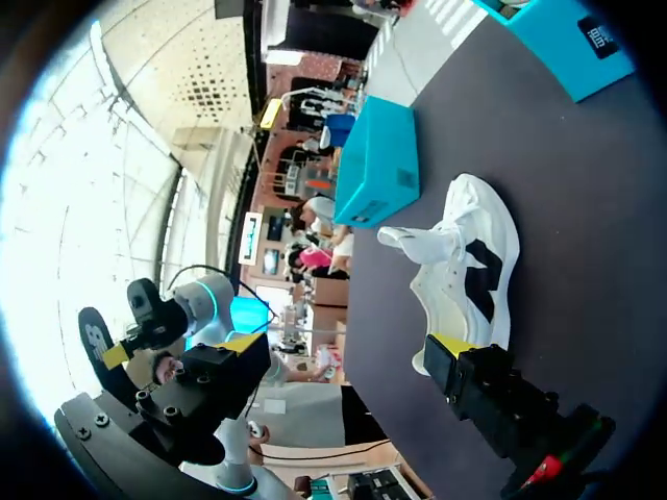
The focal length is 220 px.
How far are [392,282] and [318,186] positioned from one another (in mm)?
4799

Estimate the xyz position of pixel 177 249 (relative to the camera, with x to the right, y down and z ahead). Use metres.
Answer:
(-4.662, -0.187, 4.691)

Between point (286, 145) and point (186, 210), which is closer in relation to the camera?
point (186, 210)

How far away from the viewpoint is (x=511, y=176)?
23.4 cm

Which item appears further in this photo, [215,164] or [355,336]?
[215,164]

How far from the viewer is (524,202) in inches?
8.39

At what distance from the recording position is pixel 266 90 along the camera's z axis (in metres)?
4.901

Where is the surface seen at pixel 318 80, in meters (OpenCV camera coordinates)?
(-0.850, -5.023, 4.763)

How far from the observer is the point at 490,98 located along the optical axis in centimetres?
24.4

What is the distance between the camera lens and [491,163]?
0.270m

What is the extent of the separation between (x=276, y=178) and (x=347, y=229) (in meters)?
5.252

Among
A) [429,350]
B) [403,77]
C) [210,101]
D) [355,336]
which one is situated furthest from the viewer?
[210,101]

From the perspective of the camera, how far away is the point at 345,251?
86.38 inches

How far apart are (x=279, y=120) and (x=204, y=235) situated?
3.962 meters

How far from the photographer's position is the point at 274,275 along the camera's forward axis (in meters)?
6.042

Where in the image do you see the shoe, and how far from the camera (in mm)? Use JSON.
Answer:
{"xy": [464, 261], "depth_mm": 228}

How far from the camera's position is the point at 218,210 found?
539.8 cm

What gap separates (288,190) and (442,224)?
5574 mm
